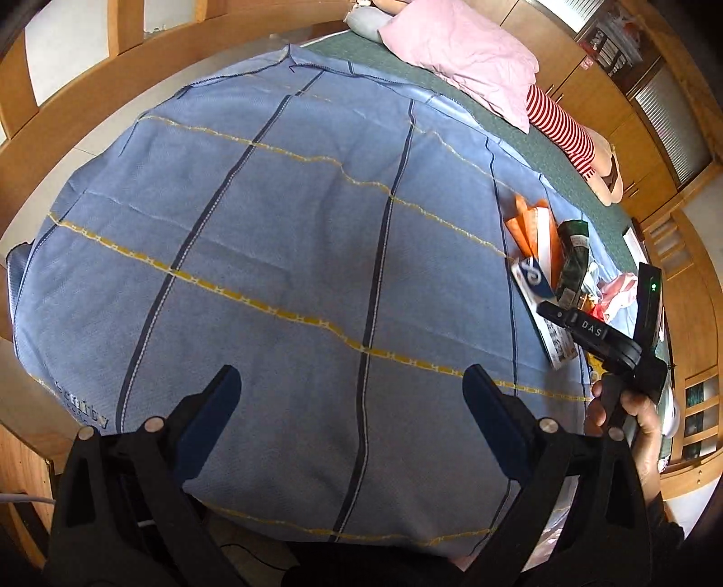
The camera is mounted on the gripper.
Q1. How far back from the lens is the spot at pixel (228, 272), in centimetres?
A1. 18.7

Q2. The dark green mattress sheet at (533, 145) — depth, in centimetres?
A2. 58.1

Q3. What distance separates the spot at pixel (228, 272) from the spot at pixel (176, 340), in centimetres?
A3. 6.2

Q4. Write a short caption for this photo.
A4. A gripper faces a blue striped cloth spread over a green surface, with packages and a hand-held black device to the right.

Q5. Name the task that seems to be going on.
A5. Handling or spreading a blue cloth

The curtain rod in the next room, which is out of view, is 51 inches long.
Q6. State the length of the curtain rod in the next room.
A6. The curtain rod is 51 inches long.

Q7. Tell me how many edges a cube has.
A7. A cube has 12 edges.

Q8. How much distance lies between the dark green mattress sheet at (533, 145) and the spot at pixel (318, 358), point to point, in centimetres?
A8. 81.5

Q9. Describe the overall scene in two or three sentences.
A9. A large blue cloth with dark stripes and yellow lines is spread over a green surface surrounded by wooden furniture. A pink pillow and someone's legs in red-and-white stripes are near the top, and a few colourful packages lie on the right. A hand holds a black device at the right, and two dark gripper fingers reach in from the bottom.

